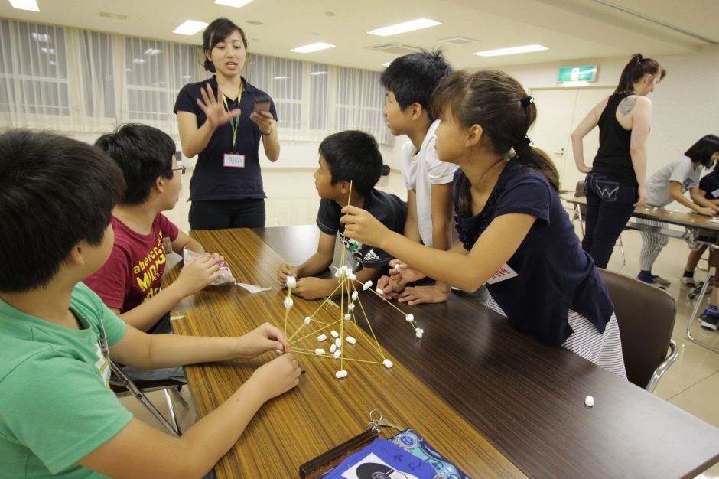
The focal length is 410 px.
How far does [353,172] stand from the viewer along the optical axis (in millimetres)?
1674

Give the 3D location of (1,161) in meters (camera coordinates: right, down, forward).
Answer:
(-0.59, -0.13, 0.67)

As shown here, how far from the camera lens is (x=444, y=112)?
4.41ft

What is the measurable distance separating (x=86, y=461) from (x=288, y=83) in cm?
1178

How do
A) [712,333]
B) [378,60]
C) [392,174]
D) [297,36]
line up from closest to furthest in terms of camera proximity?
[712,333] → [297,36] → [378,60] → [392,174]

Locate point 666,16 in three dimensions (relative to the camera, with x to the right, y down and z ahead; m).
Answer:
(4.05, -2.94, 5.36)

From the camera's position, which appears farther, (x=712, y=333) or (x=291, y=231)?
(x=712, y=333)

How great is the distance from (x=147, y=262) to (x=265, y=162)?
10272 millimetres

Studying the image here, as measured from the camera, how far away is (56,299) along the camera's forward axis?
777mm

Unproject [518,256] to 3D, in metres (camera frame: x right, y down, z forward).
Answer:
(0.51, 0.06, 1.30)

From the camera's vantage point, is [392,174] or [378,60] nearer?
[378,60]

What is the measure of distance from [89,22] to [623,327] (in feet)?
33.1

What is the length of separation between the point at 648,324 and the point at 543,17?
5579 mm

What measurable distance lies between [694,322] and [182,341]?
4.46 meters

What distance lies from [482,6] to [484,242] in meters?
5.18

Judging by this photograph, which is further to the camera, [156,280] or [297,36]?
[297,36]

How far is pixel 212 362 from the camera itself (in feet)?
3.48

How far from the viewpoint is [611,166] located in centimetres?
339

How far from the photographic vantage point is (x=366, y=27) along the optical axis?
23.3 feet

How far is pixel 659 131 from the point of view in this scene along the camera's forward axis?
7562 millimetres

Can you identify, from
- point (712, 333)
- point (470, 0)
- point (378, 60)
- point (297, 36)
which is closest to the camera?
point (712, 333)

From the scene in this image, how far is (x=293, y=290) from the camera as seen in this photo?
1.48m

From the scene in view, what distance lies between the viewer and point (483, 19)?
5992 millimetres
